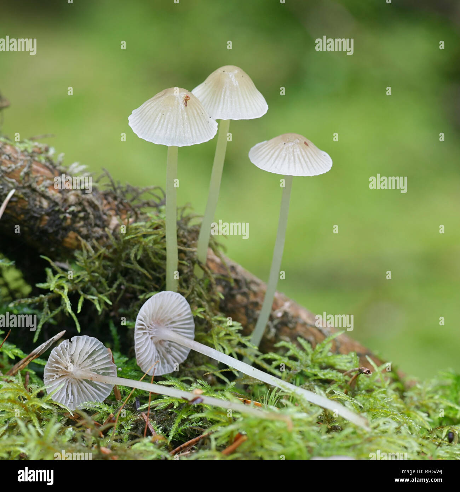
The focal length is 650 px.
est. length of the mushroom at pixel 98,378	2.2 in
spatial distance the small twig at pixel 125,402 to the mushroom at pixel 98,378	0.3 in
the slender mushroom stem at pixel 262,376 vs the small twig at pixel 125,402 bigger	the slender mushroom stem
